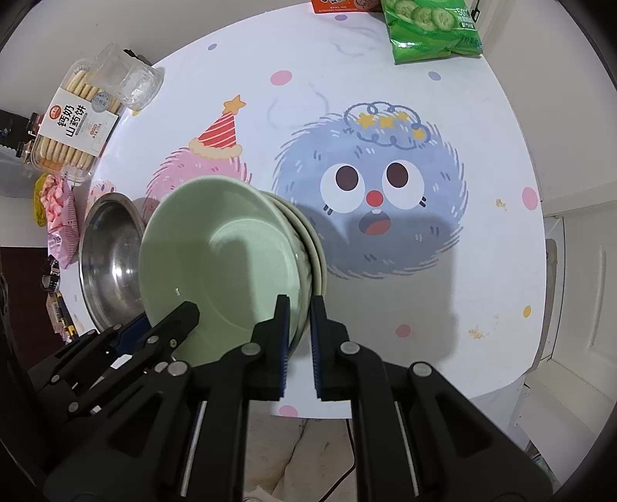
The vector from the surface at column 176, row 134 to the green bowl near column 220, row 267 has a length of 200 mm.
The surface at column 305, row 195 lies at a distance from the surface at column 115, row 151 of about 337 mm.
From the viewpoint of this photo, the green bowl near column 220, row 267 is 164 mm away.
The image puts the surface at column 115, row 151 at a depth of 283 mm.
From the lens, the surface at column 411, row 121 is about 184 mm away.
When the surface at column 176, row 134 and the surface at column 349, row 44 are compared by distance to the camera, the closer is the surface at column 349, row 44.
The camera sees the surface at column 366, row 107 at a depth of 195 mm.
